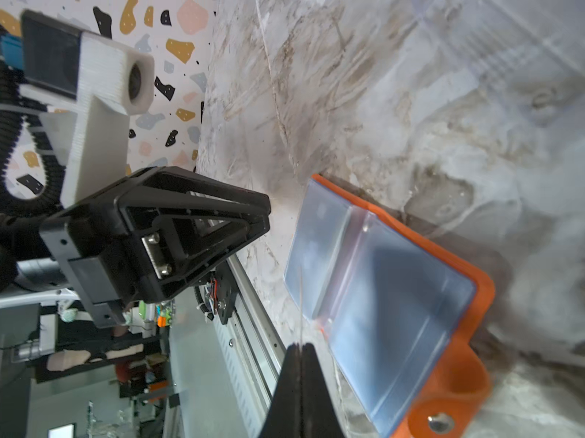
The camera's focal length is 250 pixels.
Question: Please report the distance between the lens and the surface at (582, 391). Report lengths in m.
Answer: 0.082

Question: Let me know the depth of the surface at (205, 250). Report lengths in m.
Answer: 0.168

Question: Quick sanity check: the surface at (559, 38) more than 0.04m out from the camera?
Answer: Yes.

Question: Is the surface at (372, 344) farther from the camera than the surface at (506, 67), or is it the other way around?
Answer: surface at (372, 344)

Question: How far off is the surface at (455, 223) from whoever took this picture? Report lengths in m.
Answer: 0.117

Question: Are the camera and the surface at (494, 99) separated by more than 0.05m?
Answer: Yes.

